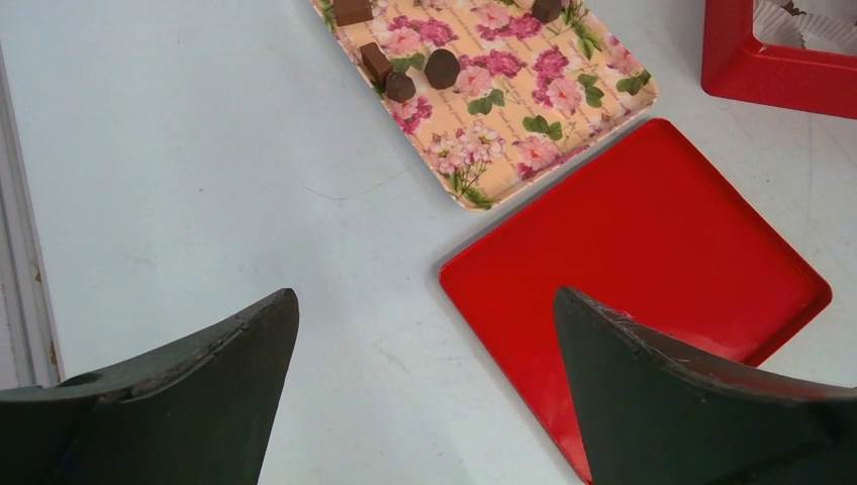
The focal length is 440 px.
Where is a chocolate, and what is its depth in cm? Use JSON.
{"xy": [442, 71], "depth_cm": 38.3}
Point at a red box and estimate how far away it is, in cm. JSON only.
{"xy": [780, 76], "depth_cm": 35.5}
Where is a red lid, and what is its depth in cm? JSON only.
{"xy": [644, 232], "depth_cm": 36.1}
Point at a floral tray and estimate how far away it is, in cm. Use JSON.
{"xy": [552, 86], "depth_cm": 39.8}
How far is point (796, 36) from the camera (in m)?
0.383
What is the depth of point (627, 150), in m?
0.381
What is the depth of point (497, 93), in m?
0.397
